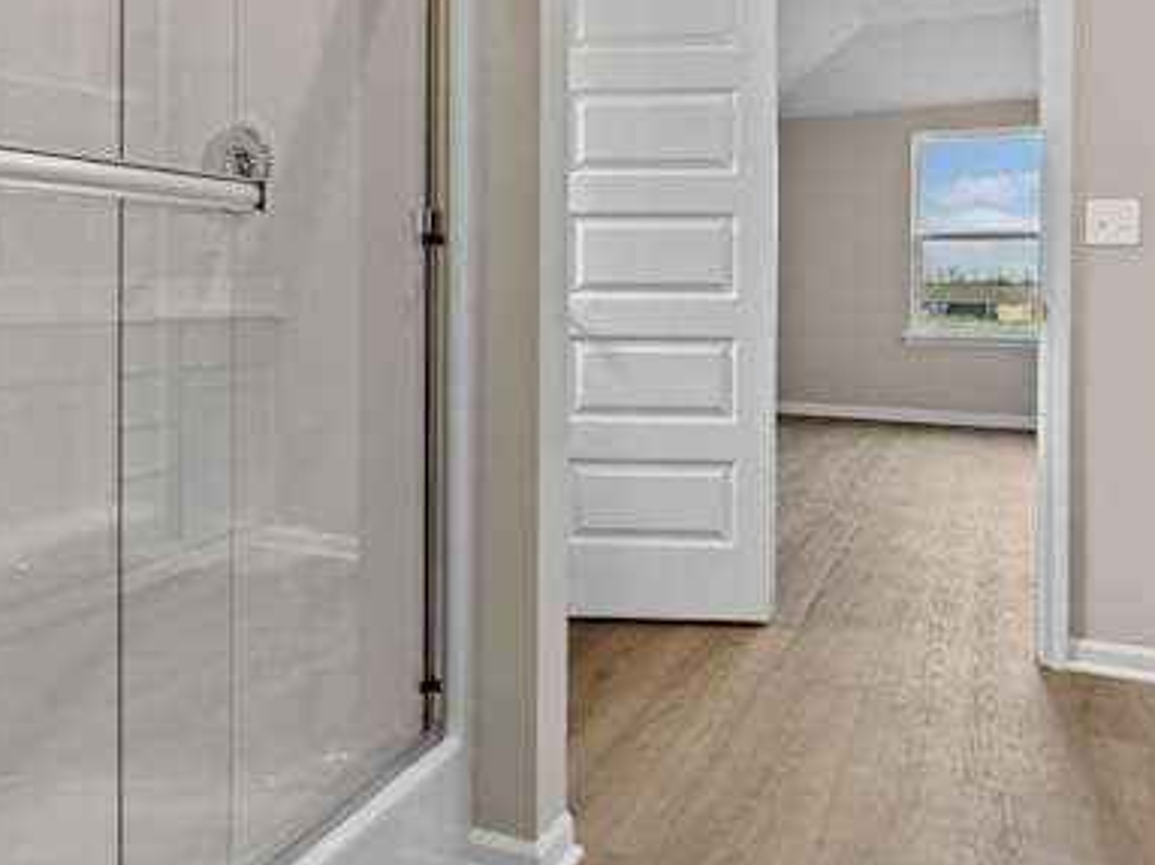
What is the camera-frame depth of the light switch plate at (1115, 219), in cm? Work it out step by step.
Edge pixels: (1083, 222), (1141, 222)
True size parallel to the image plane ≈ 14.4 cm
Size in pixels = 1141 - 1083 = 58 px
Focal length ≈ 1130 px
Distance = focal length * true size / size in pixels = 1130 * 14.4 / 58 = 280.6 cm
